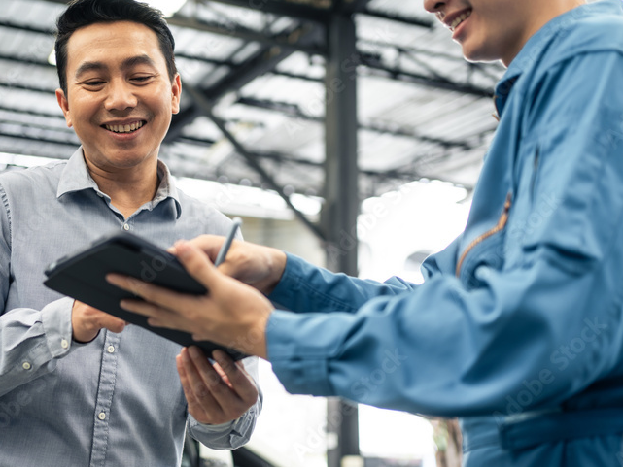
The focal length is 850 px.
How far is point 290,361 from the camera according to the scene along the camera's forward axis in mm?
1002

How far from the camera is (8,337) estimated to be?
1.50 m

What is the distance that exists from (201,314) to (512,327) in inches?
15.0

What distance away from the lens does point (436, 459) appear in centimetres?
896

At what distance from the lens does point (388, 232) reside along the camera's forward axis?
16.0 metres

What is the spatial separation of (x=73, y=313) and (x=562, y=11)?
943 mm

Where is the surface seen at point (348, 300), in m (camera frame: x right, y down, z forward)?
(0.06, 0.12, 1.49)

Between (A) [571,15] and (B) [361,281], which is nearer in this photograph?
(A) [571,15]

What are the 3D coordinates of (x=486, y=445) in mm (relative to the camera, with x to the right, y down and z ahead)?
(229, 278, 1125)

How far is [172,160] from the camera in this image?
14497 millimetres

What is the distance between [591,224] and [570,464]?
0.98 ft

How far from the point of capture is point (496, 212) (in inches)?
45.0

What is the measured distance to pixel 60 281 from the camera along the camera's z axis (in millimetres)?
1145

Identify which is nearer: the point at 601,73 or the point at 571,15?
the point at 601,73

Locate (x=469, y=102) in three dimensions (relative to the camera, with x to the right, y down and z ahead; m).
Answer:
(2.20, -1.82, 11.95)

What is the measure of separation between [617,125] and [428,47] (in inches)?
384

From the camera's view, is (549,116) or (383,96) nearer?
(549,116)

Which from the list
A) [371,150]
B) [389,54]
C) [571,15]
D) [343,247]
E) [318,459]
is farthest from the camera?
[318,459]

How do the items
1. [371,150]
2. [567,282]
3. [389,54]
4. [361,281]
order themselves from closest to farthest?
[567,282] → [361,281] → [389,54] → [371,150]

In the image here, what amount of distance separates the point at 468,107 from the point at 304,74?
99.5 inches

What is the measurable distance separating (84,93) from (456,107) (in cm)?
1078

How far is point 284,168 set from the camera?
50.1 ft

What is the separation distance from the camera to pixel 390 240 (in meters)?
15.9
